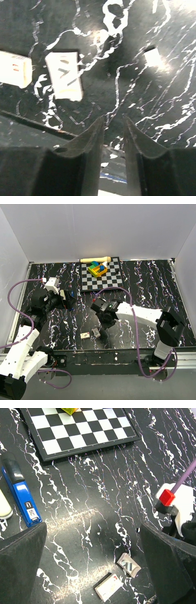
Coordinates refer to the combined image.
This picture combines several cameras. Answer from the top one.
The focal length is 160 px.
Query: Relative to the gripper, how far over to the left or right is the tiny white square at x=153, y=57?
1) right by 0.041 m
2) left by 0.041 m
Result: 1
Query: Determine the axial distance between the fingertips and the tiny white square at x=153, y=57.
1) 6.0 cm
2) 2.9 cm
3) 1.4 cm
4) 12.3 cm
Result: 1
